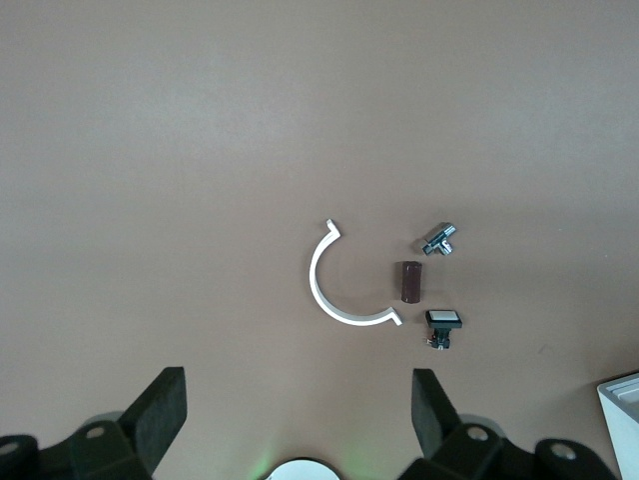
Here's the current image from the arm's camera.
**Question:** Where in the image do you see the white C-shaped clip, and how far from the camera (in centimetres)? If it isn't there, say "not visible".
**Answer:** 321,301, 61 centimetres

**Question:** Who's closer to the camera, the surface at 54,38 or the surface at 469,460?
**Answer:** The surface at 469,460.

